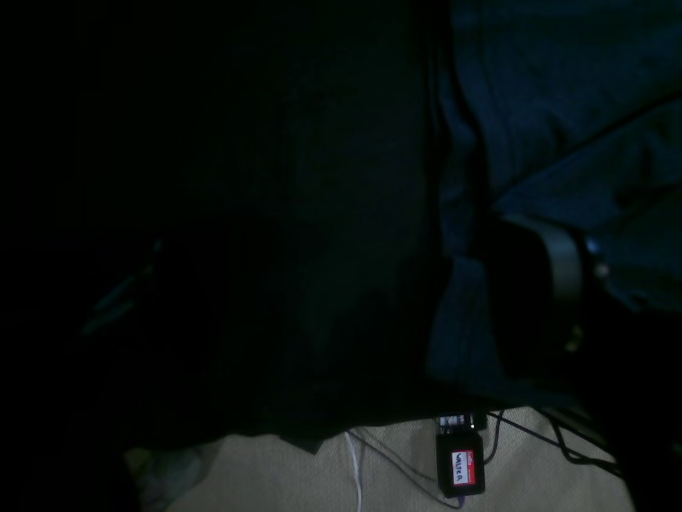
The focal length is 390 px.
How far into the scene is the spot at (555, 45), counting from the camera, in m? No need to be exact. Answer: 0.18 metres
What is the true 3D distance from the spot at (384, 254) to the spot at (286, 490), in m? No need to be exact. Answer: 0.92 metres
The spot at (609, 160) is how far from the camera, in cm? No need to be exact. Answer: 17 centimetres
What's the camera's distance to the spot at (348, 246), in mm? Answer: 171 millimetres
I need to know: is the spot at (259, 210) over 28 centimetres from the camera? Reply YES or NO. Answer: NO
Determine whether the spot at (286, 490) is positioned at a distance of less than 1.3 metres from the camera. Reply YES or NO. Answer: YES
